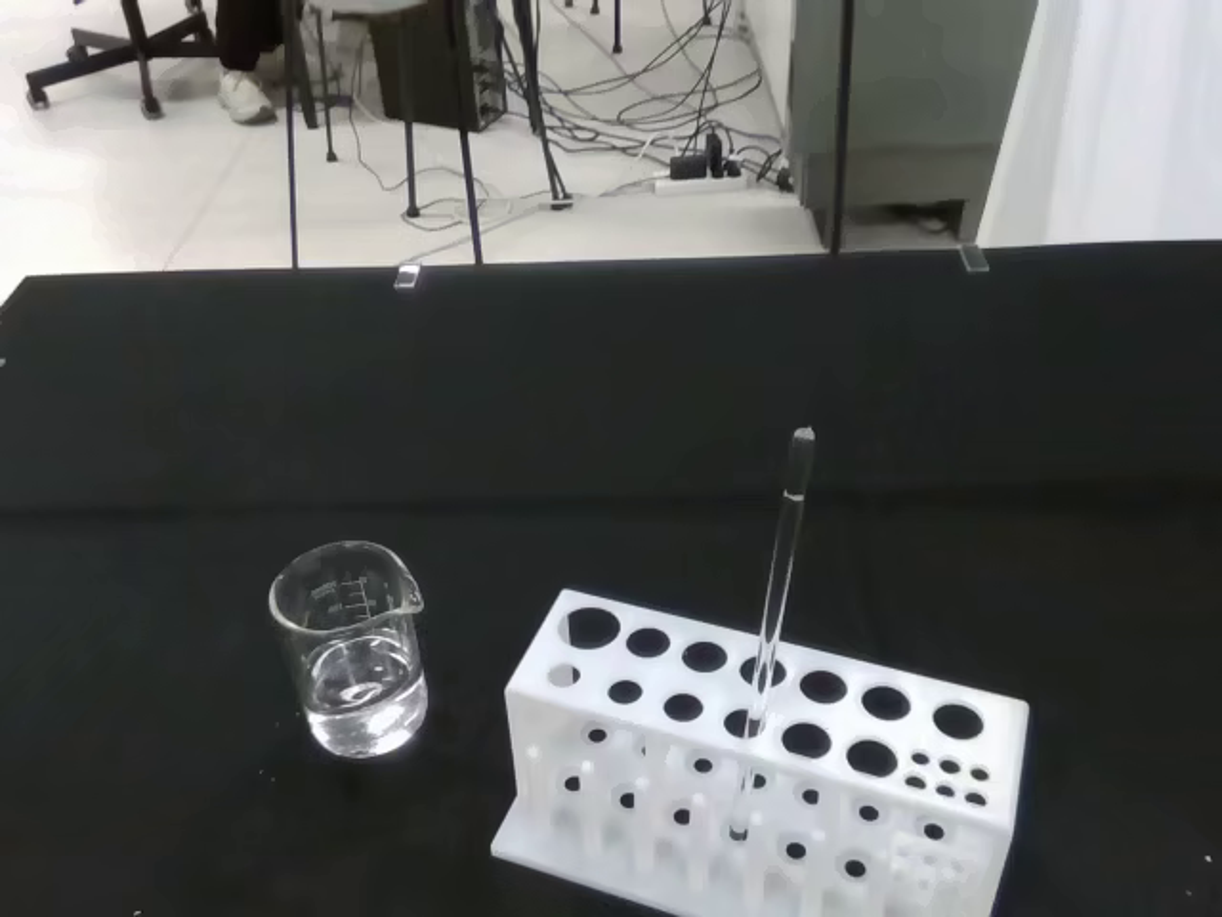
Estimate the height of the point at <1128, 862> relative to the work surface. 0 millimetres
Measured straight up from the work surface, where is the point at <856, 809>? 74 millimetres
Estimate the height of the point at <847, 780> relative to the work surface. 92 millimetres
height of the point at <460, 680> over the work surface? 0 millimetres
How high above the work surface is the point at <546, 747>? 54 millimetres
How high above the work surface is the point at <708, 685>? 91 millimetres
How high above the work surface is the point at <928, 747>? 92 millimetres
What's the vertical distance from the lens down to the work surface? 504 millimetres
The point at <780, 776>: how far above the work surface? 76 millimetres
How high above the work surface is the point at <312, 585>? 82 millimetres
